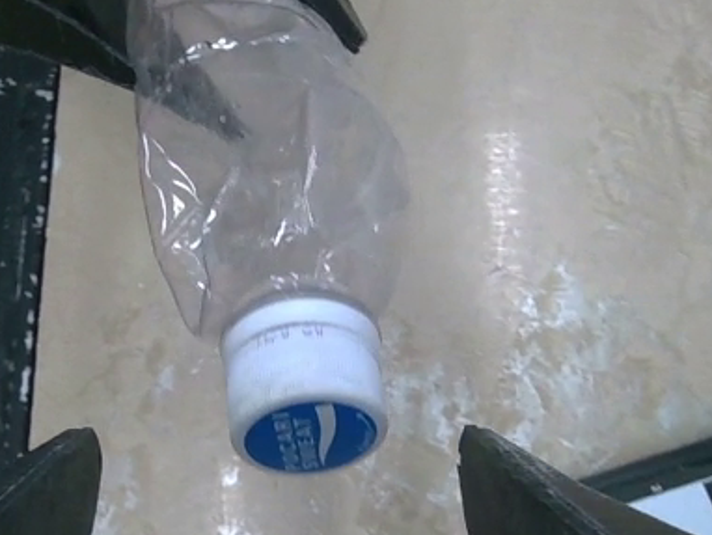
**If this photo were turned upside down, which would then appear higher in it: the bottle located at [273, 164] or the white cap located at [301, 355]?
a. the bottle
b. the white cap**
b

**If this picture were rotated 90 degrees clockwise, which of the white cap located at [301, 355] or the bottle located at [273, 164] would be further left?
a. the bottle
b. the white cap**
b

